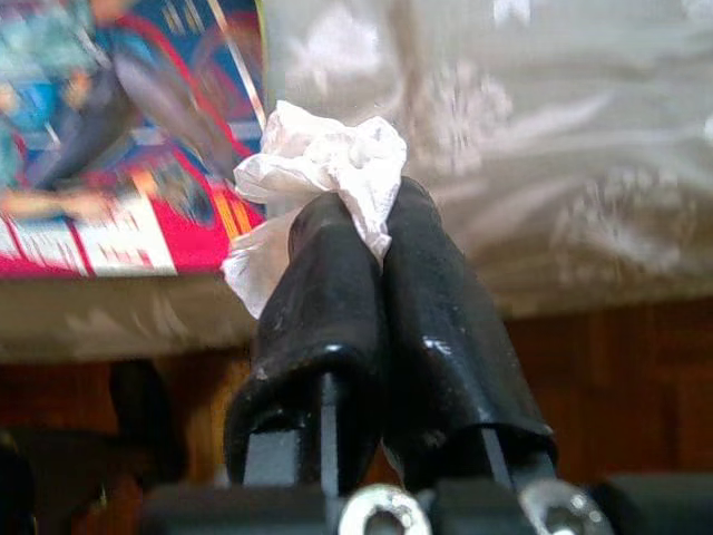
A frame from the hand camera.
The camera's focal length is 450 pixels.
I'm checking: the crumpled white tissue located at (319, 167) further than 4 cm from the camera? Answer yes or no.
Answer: yes
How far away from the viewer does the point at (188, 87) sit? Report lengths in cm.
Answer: 23.3
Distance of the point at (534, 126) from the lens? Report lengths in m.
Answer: 0.247
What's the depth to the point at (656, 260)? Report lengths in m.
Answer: 0.278
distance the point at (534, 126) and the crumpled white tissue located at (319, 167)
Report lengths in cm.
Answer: 19.6
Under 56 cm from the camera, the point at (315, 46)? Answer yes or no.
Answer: yes
